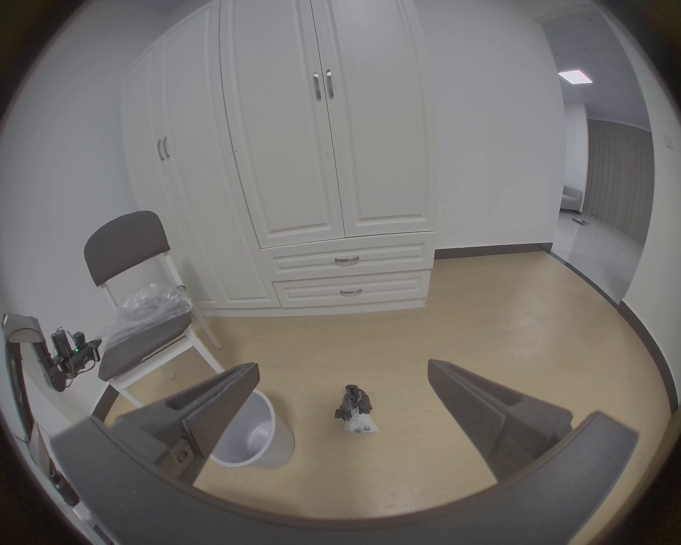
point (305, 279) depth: 89.7 centimeters
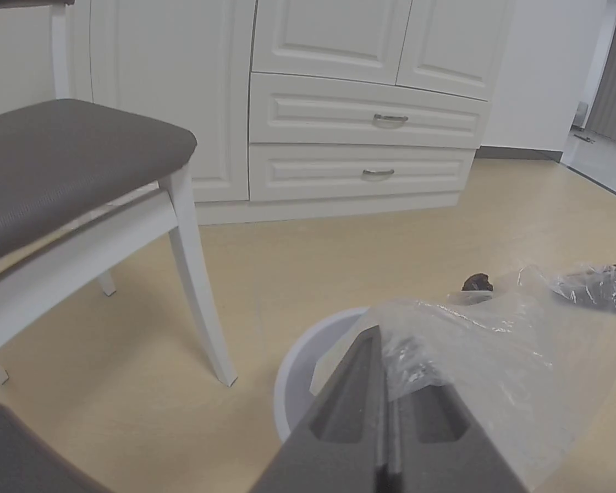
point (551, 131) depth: 154.5 centimeters
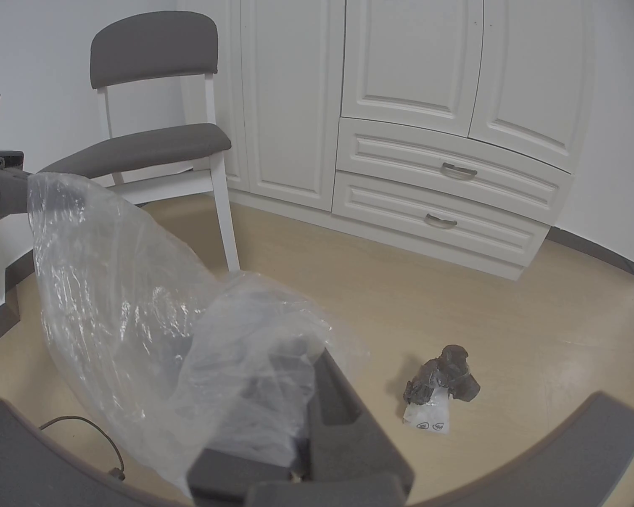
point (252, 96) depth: 67.5 centimeters
